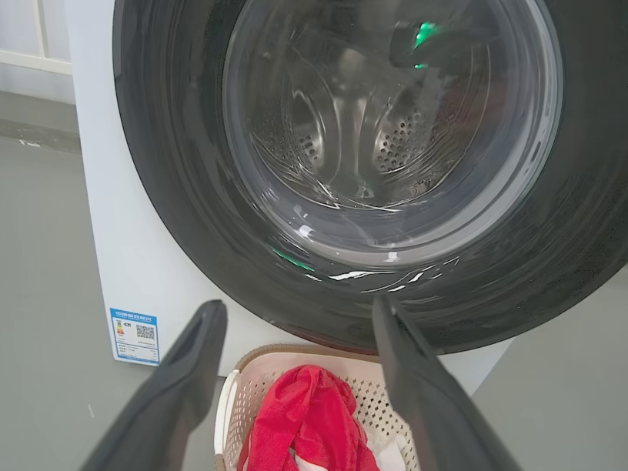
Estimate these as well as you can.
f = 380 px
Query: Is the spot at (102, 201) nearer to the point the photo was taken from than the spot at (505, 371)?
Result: Yep.
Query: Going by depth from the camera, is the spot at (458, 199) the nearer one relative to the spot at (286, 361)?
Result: Yep.
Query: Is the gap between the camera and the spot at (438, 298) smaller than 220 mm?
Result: Nope.
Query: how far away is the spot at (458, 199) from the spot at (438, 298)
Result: Roughly 122 mm.
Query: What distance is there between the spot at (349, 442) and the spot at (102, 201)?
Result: Roughly 441 mm.
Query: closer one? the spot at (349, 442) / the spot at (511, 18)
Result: The spot at (511, 18).
